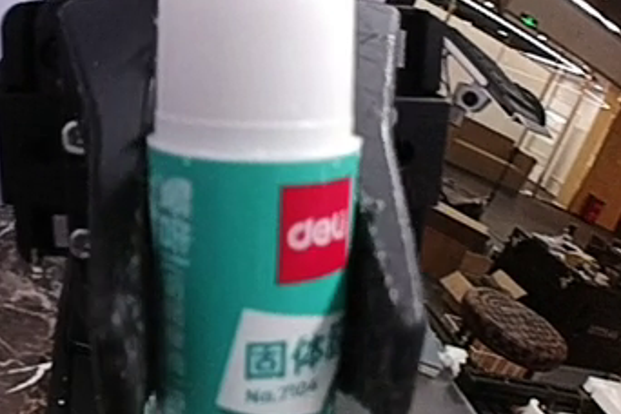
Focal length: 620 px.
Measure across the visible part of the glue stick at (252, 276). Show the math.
True span ~ 2.0 cm
Edge pixels: (157, 276), (344, 276)
Apparent span = 344 - 157 = 187 px
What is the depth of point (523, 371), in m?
1.365
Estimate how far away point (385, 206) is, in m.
0.071
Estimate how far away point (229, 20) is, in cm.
5.7
